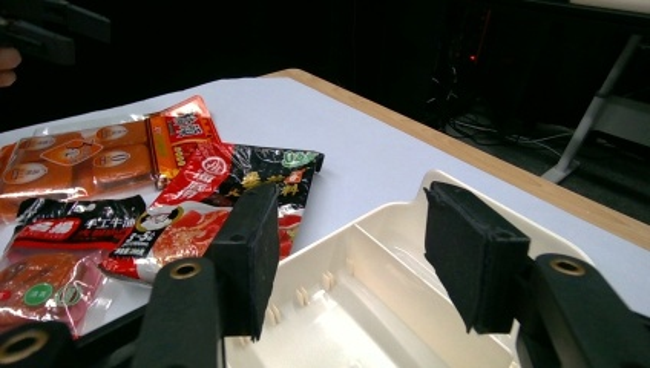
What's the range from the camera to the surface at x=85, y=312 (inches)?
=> 9.7 inches.
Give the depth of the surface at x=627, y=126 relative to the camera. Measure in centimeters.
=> 131.0 centimeters.
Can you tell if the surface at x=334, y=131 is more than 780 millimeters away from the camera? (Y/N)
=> N.
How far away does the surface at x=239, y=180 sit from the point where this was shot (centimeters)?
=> 36.3 centimeters.
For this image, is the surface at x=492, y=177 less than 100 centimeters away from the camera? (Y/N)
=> Y.
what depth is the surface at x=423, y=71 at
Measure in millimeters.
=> 1579 millimeters.
